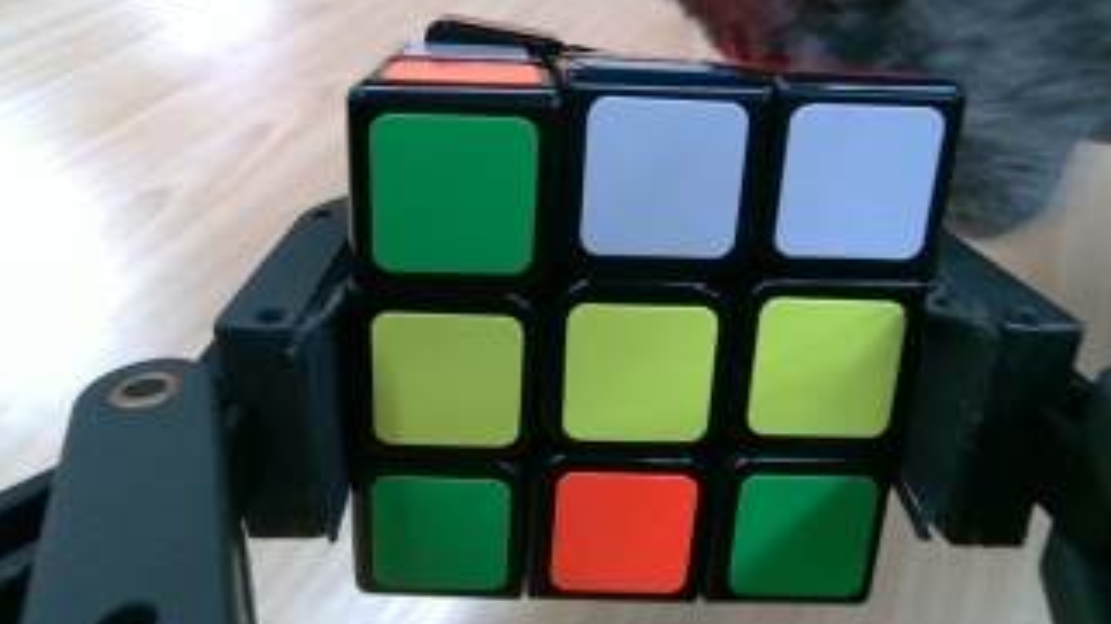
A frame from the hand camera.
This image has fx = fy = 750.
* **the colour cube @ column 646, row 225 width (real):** 6.1 cm
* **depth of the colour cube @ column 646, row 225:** 7.8 cm
